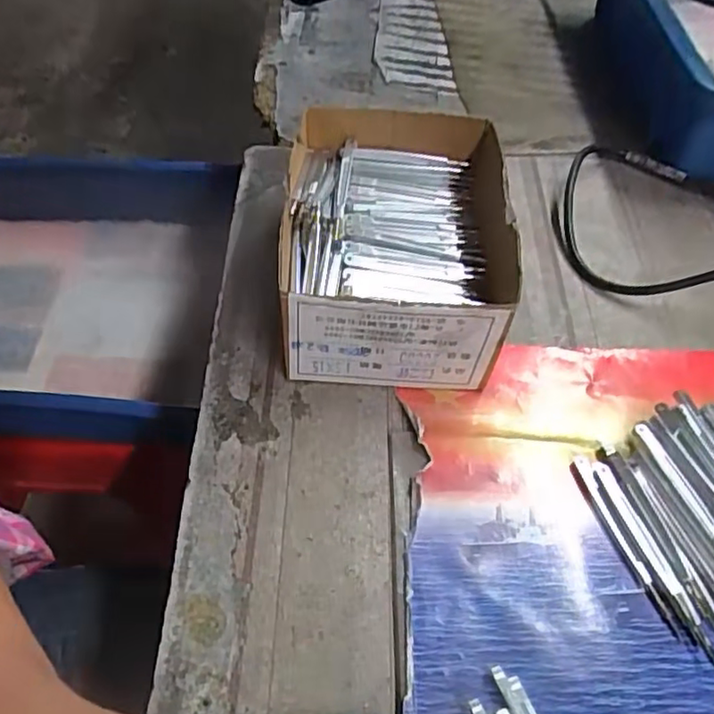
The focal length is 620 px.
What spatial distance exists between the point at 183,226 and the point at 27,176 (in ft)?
0.483

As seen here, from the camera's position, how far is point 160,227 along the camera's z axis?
63.7cm

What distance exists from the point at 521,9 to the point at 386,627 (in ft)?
1.926

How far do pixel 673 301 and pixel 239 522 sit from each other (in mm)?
300

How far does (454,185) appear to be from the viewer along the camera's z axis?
41.7cm

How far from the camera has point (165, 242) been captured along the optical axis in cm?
63.0

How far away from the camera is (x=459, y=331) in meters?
0.310

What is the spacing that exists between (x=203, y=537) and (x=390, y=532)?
92 millimetres

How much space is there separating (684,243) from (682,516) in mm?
215

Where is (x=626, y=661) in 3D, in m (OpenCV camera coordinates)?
(0.120, 0.136, 0.266)

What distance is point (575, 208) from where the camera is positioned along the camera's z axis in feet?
1.470

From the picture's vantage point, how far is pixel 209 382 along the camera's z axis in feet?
1.144

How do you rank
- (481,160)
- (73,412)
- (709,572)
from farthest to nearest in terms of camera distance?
(73,412) → (481,160) → (709,572)

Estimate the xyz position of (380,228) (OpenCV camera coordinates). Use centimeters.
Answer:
(1.4, -7.8, 38.9)

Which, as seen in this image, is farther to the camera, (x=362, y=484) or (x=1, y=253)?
(x=1, y=253)

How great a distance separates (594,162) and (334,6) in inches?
11.71

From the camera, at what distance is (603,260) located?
0.419 meters

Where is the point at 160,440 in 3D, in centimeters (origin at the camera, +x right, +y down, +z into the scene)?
(-15.9, 6.9, 49.7)

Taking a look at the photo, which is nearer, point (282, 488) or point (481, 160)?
point (282, 488)

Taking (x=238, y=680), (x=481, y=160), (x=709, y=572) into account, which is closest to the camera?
(x=238, y=680)

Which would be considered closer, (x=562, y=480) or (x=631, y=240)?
(x=562, y=480)

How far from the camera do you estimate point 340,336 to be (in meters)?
0.317

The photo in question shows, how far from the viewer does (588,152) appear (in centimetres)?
46.7
